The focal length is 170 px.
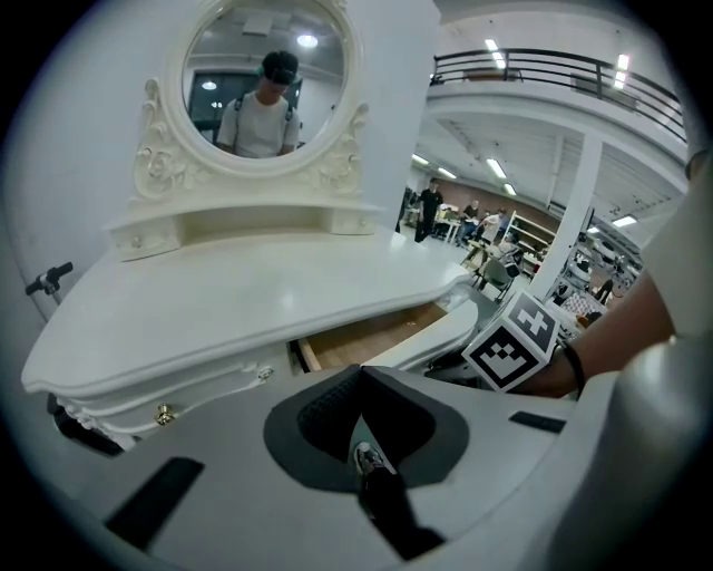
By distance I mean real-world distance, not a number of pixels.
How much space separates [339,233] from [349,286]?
26.5 cm

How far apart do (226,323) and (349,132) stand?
58.7 cm

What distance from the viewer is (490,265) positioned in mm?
2143

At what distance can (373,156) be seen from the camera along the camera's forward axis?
0.544 meters

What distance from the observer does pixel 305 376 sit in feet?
0.281

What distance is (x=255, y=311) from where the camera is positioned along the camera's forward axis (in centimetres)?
18.2

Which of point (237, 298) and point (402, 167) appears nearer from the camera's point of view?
point (237, 298)

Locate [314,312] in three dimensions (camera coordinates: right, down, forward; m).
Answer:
(-0.054, 0.037, 0.201)

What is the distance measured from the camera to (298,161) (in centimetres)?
39.5

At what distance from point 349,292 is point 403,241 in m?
0.382

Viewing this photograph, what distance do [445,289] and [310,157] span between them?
1.630 feet

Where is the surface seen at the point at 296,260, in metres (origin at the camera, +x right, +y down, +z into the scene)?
(-0.118, -0.043, 0.309)

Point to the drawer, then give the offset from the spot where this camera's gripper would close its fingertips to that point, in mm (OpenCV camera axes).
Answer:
[378, 336], offset (36, 68, 258)

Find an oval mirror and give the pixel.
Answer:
(267, 83)

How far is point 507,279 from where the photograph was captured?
77.06 inches

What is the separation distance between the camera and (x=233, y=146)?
0.308 metres

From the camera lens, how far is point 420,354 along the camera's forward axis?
22.9cm

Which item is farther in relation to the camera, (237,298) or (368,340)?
(368,340)

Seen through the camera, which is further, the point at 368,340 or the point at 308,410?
the point at 368,340
